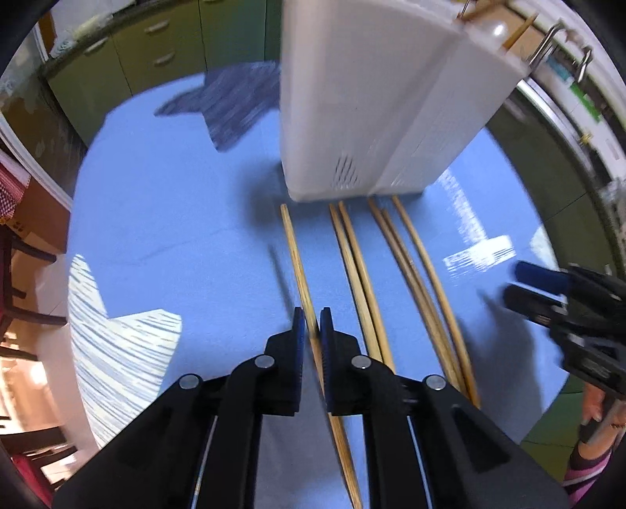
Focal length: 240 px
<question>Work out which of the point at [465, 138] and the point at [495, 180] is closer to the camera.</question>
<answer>the point at [465, 138]</answer>
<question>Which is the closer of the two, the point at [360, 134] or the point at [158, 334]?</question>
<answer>the point at [360, 134]</answer>
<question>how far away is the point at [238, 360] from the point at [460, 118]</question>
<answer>0.215 m</answer>
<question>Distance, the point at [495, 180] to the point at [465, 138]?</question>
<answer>0.182 m</answer>
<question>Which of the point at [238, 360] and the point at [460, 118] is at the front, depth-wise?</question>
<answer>the point at [460, 118]</answer>
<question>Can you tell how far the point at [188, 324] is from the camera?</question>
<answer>0.150 m</answer>
